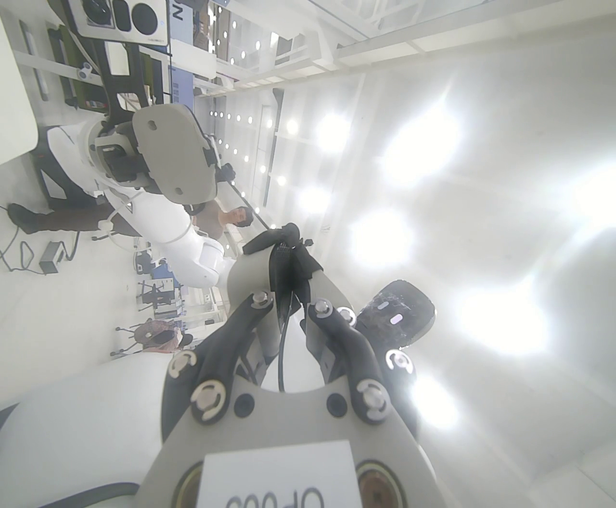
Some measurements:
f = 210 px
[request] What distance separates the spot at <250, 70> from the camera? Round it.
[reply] 577 cm
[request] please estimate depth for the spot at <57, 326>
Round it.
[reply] 182 cm
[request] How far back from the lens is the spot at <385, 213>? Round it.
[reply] 357 cm
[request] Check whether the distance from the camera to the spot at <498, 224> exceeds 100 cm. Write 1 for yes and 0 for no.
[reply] 1
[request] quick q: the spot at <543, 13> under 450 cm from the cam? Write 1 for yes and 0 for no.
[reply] 1
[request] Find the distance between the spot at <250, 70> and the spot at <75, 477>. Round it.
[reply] 762 cm
